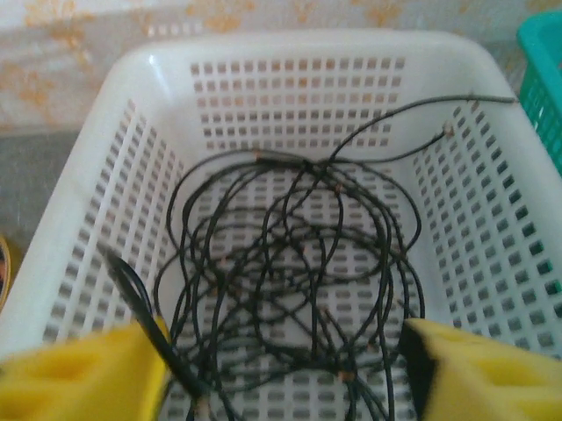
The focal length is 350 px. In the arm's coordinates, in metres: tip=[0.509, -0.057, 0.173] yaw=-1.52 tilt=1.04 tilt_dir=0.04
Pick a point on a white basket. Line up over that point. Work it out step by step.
White basket: at (176, 66)
Going straight down, the gripper lands at: (282, 397)
Error right in the image ≈ -0.078 m
Error up in the image ≈ 0.212 m
Image right, in the arm's axes = (cos(yaw), sin(yaw)) = (cos(-1.52), sin(-1.52)) = (0.051, -0.999)
Image up, in the arm's axes = (-sin(yaw), cos(yaw)) = (0.999, 0.051)
Move = error right * image right + error up * image up = -0.078 * (0.051, -0.999) + 0.212 * (0.999, 0.051) = (0.208, 0.089) m
Goal = tip + move = (0.509, -0.057) + (0.208, 0.089) = (0.717, 0.032) m
Distance to move = sqrt(0.208^2 + 0.089^2) = 0.226 m
Lined up already (within 0.02 m)? 0.226 >= 0.02, so no
